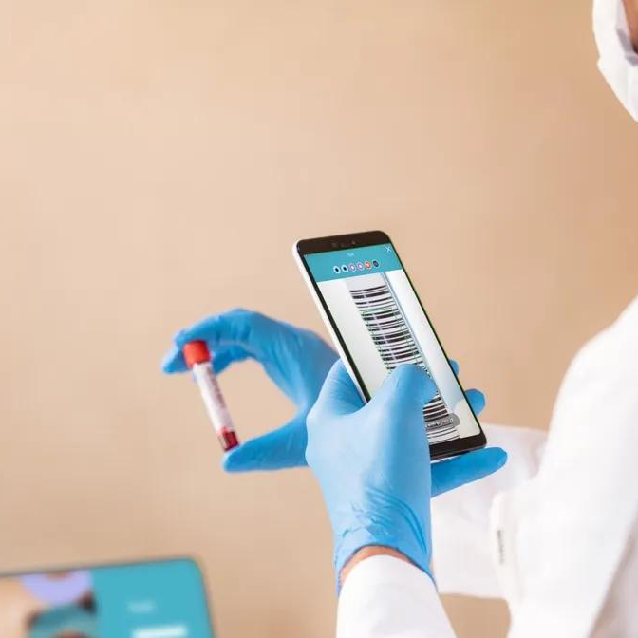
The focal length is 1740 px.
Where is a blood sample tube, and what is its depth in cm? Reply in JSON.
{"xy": [210, 392], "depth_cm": 111.3}
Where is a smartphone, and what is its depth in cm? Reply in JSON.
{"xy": [384, 329], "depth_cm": 105.9}
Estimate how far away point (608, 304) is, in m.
1.390
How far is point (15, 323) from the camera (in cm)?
142.3
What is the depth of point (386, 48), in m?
1.355
